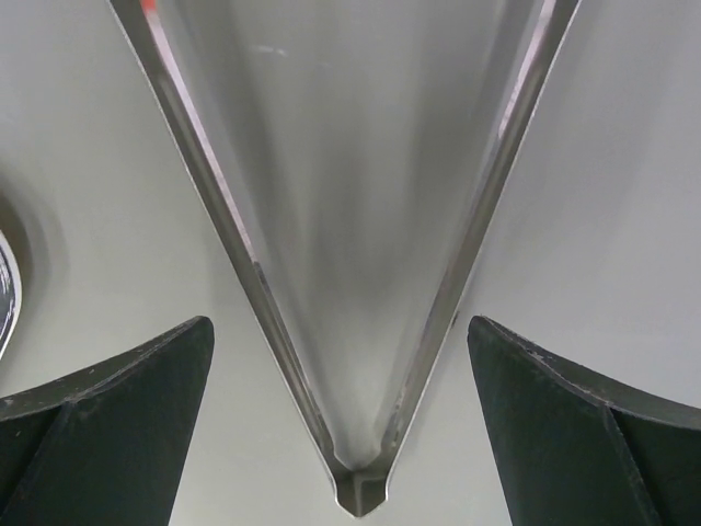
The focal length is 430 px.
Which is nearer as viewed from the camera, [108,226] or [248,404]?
[108,226]

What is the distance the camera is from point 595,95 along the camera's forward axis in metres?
0.137

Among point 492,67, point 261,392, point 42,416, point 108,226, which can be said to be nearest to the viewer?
point 42,416

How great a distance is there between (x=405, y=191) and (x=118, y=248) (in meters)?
0.108

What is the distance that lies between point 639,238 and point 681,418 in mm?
108

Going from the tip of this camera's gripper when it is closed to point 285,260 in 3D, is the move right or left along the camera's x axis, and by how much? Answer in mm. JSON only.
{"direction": "left", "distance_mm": 21}

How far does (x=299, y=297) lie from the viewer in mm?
168

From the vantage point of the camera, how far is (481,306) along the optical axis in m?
0.169

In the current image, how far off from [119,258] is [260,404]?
8.5 centimetres

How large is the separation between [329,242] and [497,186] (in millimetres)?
63

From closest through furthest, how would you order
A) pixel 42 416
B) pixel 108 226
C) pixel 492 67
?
1. pixel 42 416
2. pixel 492 67
3. pixel 108 226

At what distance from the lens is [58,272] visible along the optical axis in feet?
0.537

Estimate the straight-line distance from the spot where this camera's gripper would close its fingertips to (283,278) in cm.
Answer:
3.1

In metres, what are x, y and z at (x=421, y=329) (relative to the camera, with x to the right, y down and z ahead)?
(0.029, 0.025, 0.173)

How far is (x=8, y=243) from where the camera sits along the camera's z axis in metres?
0.150

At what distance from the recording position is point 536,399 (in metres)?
0.098

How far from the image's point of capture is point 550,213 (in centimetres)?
15.3

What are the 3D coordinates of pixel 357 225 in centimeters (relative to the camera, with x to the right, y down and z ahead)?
(0.3, -1.5, 15.5)

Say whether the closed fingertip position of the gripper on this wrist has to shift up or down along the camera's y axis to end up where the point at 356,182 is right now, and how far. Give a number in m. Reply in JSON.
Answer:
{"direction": "up", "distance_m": 0.049}

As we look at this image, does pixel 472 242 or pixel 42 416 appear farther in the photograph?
pixel 472 242

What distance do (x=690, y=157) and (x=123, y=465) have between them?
190 millimetres

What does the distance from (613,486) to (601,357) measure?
12.5cm

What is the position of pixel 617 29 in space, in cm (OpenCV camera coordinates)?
(8.1, -7.2, 12.9)

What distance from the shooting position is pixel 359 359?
180 millimetres

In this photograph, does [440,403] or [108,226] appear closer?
[108,226]

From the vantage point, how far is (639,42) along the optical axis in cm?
13.1

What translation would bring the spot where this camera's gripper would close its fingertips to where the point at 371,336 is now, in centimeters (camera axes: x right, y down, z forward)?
(1.2, 0.8, 2.6)
